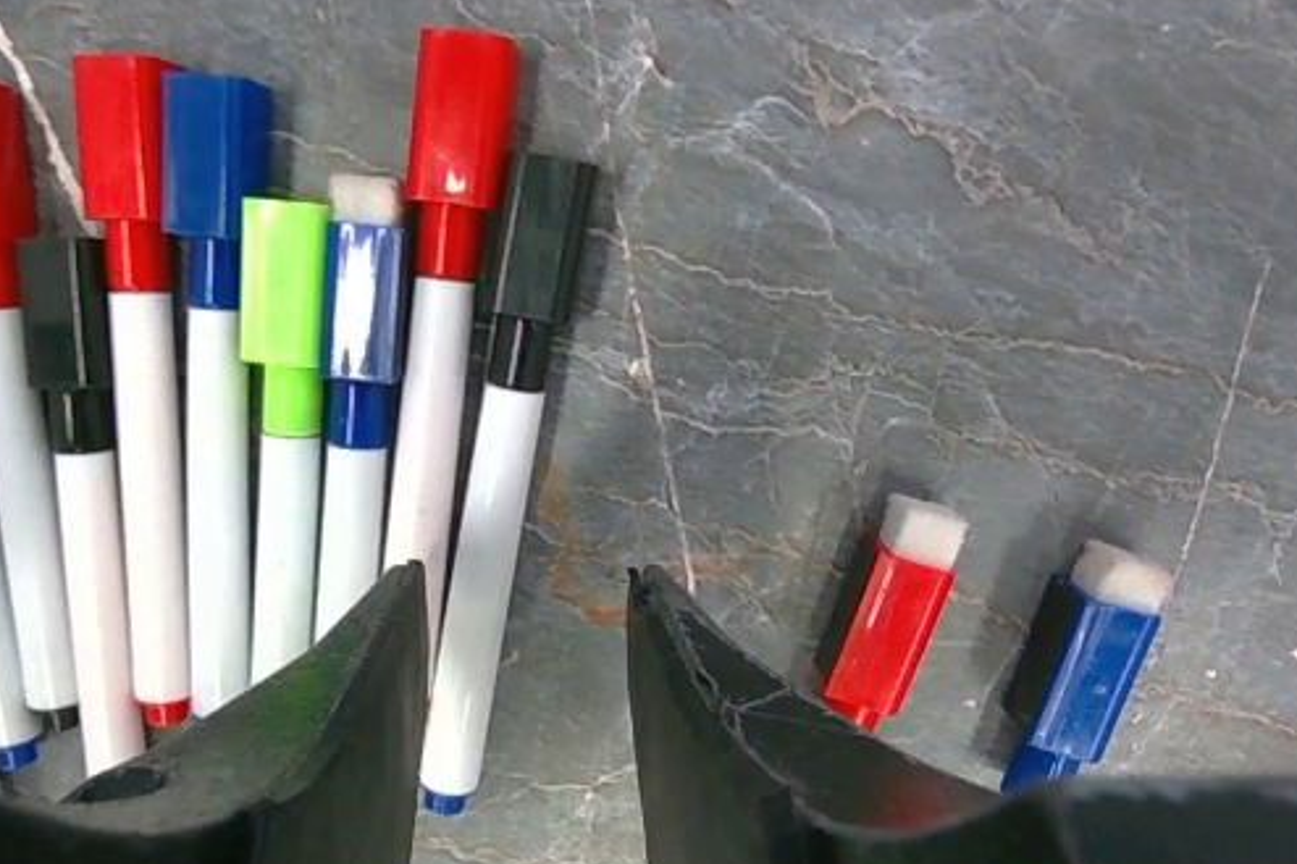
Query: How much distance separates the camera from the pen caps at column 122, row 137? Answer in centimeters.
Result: 14.7 centimeters
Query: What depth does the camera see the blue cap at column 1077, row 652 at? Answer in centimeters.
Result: 14.4 centimeters
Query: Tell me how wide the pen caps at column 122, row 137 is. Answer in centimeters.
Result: 1.3 centimeters
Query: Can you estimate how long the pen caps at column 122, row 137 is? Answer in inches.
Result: 0.9 inches
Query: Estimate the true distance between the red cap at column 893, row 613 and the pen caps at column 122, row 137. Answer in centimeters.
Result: 13.0 centimeters
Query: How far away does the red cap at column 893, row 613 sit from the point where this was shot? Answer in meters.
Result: 0.145 meters
